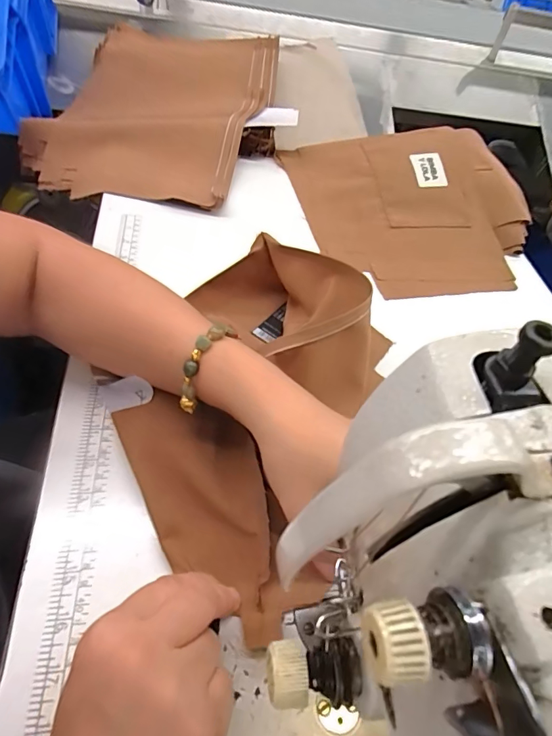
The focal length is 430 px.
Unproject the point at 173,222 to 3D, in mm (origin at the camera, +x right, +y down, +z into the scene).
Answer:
(-126, -178, 527)

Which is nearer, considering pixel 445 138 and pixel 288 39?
pixel 445 138

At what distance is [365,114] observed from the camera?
82.3 cm

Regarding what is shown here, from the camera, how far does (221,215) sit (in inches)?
20.31

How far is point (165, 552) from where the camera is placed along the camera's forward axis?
0.281 m

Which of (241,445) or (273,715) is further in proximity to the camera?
(241,445)

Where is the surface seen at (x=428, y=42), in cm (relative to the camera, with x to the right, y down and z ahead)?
(31.2, -66.7, 88.4)

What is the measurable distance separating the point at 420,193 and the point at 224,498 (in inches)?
18.93

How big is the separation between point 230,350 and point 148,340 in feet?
0.188

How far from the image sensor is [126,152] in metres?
0.561

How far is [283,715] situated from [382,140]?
26.33 inches

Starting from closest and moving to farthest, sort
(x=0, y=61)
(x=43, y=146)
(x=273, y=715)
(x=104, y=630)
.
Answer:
(x=104, y=630)
(x=273, y=715)
(x=0, y=61)
(x=43, y=146)

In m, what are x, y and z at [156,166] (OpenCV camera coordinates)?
(-0.154, -0.258, 0.553)

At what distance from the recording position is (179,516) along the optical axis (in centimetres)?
28.7

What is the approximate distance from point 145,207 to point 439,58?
0.762m

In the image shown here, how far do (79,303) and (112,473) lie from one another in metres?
0.122

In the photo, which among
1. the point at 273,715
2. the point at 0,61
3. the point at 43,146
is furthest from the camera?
the point at 43,146

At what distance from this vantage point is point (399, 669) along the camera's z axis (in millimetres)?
83

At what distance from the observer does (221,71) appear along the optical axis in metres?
0.739

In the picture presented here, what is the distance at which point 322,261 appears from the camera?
1.301 feet

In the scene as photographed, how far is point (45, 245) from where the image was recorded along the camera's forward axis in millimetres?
308

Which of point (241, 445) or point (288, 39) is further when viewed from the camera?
point (288, 39)

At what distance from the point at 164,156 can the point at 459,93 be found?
0.673 meters
